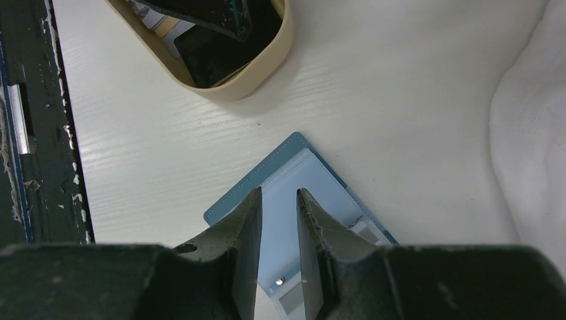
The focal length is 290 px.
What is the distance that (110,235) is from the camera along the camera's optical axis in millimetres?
256

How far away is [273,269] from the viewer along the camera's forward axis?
0.22 metres

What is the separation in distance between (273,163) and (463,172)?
14.0 cm

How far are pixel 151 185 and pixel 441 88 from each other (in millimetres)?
247

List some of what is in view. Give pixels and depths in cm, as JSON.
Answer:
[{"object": "blue card holder", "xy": [294, 173], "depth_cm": 21.9}]

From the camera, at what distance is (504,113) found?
0.19 m

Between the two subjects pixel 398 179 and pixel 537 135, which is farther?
pixel 398 179

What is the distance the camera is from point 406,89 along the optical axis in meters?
0.22

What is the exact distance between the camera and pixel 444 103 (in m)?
0.21

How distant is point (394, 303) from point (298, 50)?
0.23 metres

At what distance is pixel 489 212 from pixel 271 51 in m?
0.19

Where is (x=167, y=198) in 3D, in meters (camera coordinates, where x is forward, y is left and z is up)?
(0.247, 0.098, -0.032)

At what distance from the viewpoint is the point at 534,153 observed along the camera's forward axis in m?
0.17

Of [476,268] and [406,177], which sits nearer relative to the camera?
[476,268]

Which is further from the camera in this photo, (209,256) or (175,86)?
(175,86)

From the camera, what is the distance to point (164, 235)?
247 millimetres

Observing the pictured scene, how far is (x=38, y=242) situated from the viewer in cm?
26.7

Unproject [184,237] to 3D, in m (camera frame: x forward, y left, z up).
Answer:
(0.244, 0.082, -0.064)
